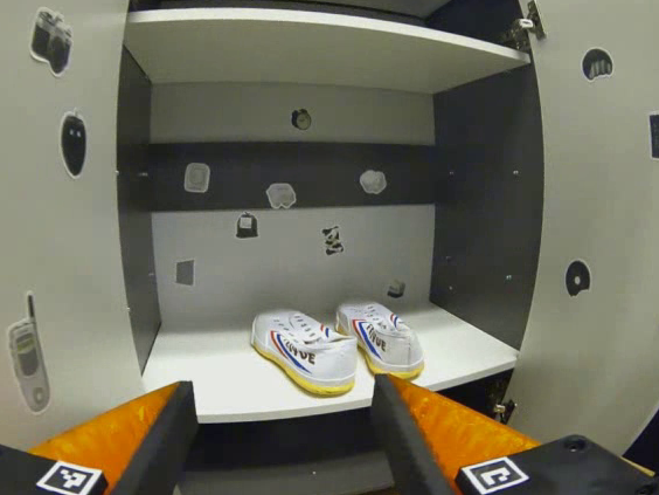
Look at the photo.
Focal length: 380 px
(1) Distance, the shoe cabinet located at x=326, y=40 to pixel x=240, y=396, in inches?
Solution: Roughly 19.1 inches
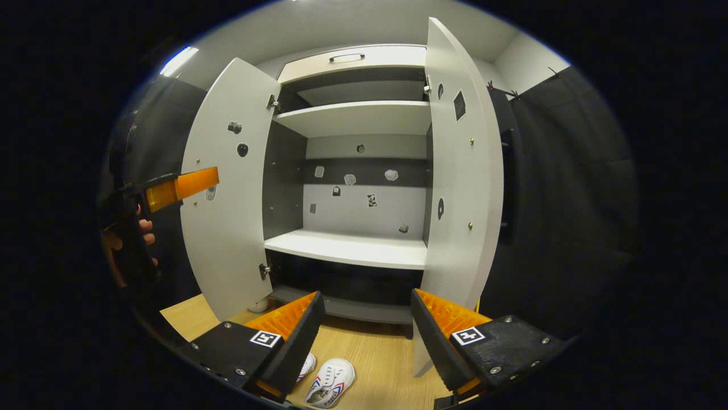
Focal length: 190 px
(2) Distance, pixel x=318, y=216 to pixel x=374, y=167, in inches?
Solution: Roughly 11.0 inches
